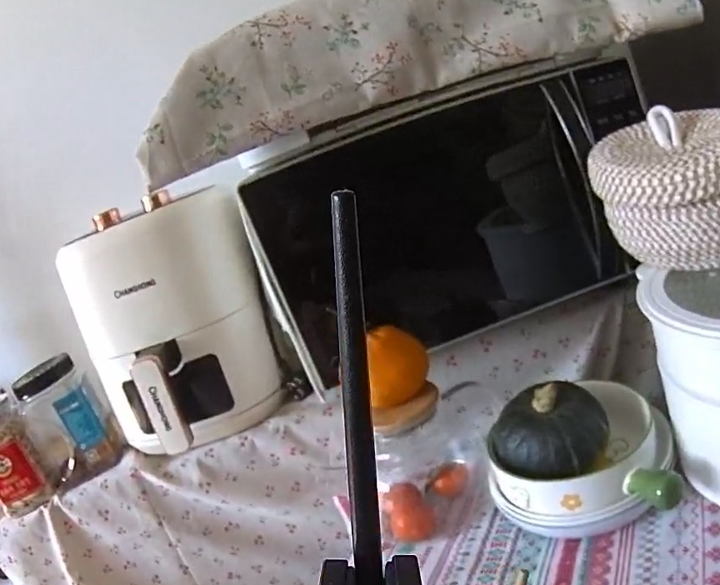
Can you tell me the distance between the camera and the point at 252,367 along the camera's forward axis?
74.8 cm

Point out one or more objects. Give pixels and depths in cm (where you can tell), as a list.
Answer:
- microwave (452, 198): 64.8 cm
- black chopstick (356, 415)

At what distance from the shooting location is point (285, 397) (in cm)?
77.5

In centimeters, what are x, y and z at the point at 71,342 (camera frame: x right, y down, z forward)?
(-49.1, 7.0, 96.8)

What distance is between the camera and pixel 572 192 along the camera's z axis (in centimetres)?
66.4

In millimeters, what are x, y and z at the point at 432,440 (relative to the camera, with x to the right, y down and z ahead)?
(69, 138, 566)

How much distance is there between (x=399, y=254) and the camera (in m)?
0.66

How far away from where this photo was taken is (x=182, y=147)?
1.806 feet

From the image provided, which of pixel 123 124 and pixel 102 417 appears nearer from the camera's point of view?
pixel 102 417

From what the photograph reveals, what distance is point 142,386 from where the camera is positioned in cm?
65.2

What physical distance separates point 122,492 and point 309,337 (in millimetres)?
331

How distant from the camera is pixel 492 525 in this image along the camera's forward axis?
54.3cm

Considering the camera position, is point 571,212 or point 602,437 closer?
point 602,437

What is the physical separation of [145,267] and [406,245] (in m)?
0.30

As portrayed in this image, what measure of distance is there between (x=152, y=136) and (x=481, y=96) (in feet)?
1.08

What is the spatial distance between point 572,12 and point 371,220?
315 mm

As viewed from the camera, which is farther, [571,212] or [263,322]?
[263,322]

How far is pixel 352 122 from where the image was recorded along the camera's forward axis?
616mm
